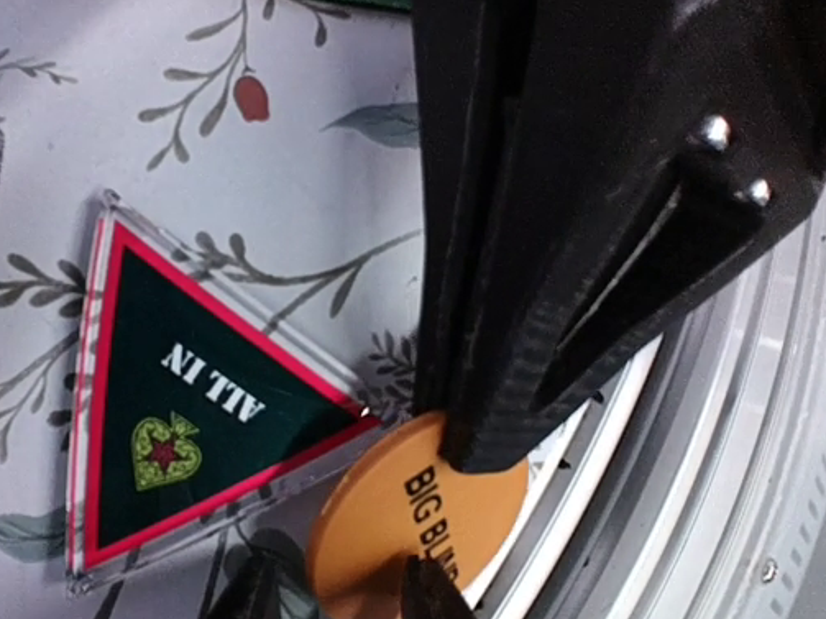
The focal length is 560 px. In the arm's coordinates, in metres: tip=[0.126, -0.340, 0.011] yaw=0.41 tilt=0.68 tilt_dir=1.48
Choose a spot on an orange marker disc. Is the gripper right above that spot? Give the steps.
Orange marker disc: pixel (386, 552)
Going straight down, the gripper lands at: (341, 581)
Error right in the picture ≈ 0.005 m
Error up in the picture ≈ 0.008 m
Picture right, in the arm's axes = (cos(yaw), sin(yaw)) = (cos(0.41), sin(0.41)) = (0.917, 0.399)
Picture up, in the arm's axes = (-sin(yaw), cos(yaw)) = (-0.399, 0.917)
Move = error right * picture right + error up * picture up = 0.005 * (0.917, 0.399) + 0.008 * (-0.399, 0.917) = (0.001, 0.009) m
Target = tip + move = (0.126, -0.340) + (0.001, 0.009) = (0.127, -0.331) m
Distance to move = sqrt(0.001^2 + 0.009^2) = 0.009 m
Lined up (within 0.02 m)? 0.009 < 0.02, so yes
